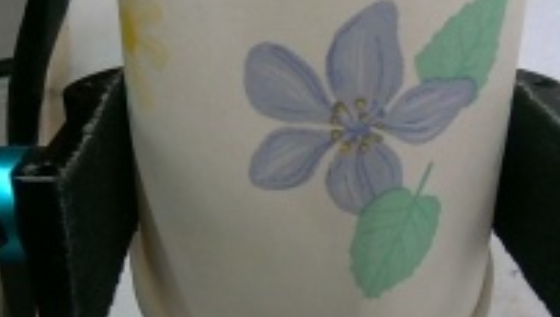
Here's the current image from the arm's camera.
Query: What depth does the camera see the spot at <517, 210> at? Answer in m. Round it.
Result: Its depth is about 0.09 meters.
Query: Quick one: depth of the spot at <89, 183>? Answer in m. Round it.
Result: The depth is 0.08 meters.
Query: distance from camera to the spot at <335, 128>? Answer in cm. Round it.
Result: I'd estimate 8 centimeters.
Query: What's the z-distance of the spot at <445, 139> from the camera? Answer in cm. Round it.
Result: Roughly 8 centimeters from the viewpoint.
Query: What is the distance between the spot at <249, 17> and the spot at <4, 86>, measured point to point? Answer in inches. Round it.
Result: approx 56 inches
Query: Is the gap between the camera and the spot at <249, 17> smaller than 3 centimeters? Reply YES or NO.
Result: NO.
